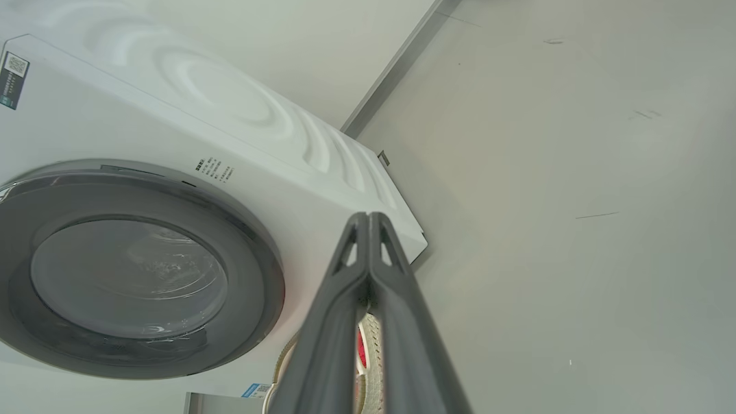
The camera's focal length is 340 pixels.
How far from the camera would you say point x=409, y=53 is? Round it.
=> 106 cm
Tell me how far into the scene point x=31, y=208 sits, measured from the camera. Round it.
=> 42 cm
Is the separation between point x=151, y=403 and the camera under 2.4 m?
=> yes
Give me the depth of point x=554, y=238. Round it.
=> 53 cm
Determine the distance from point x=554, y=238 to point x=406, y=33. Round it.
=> 76 cm
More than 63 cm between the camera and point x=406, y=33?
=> yes
